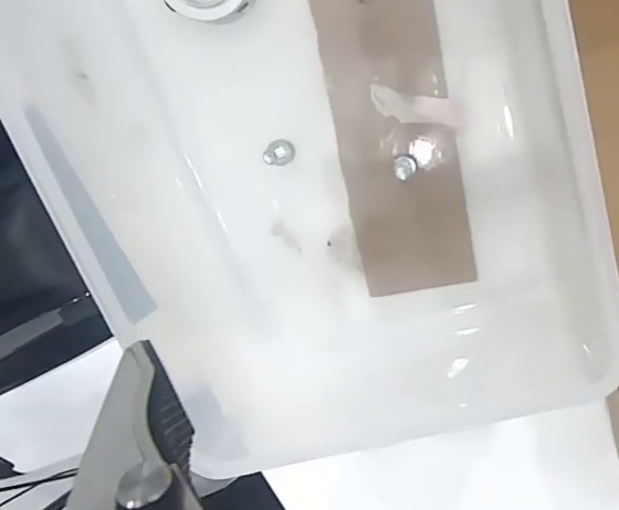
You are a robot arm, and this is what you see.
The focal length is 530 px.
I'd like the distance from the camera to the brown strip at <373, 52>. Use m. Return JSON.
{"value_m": 0.264}
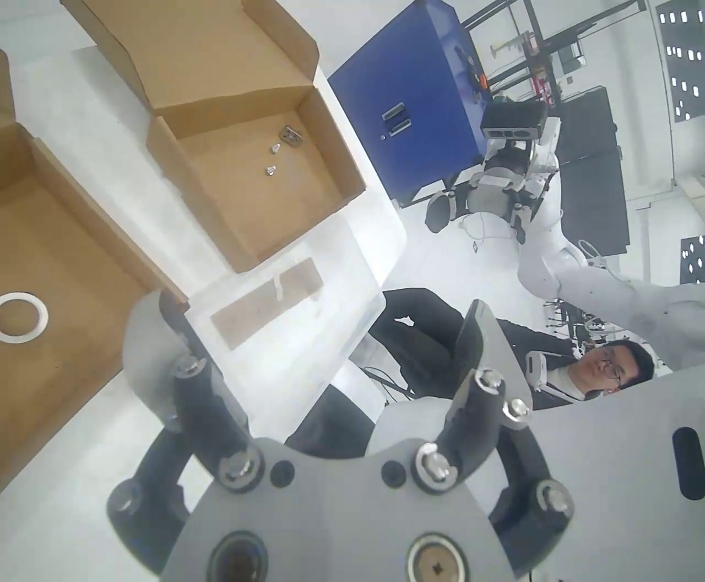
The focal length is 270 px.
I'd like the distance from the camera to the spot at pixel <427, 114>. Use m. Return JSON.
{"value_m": 1.074}
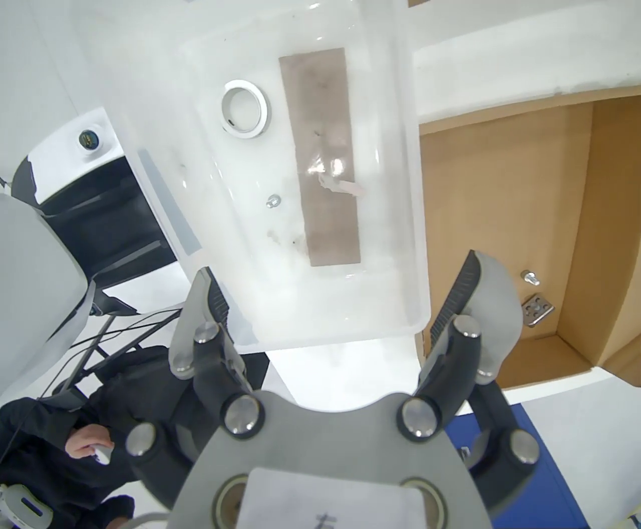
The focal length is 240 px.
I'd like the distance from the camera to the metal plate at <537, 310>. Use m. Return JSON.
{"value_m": 0.298}
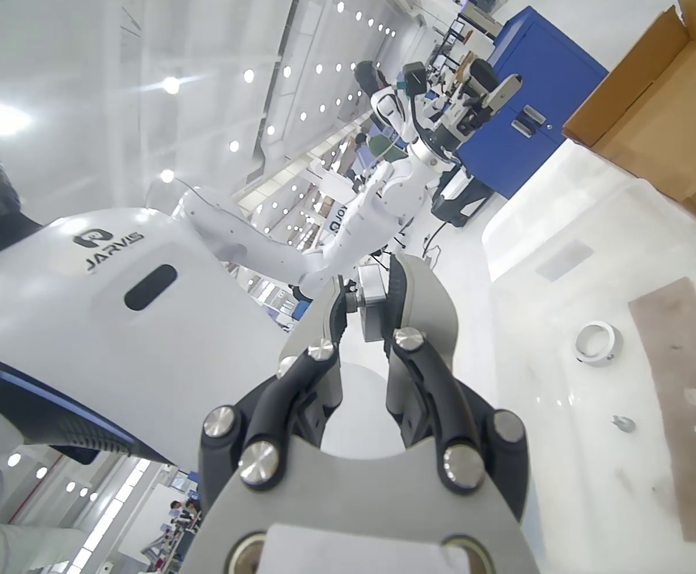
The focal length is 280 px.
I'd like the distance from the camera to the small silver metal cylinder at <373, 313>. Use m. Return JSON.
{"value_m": 0.124}
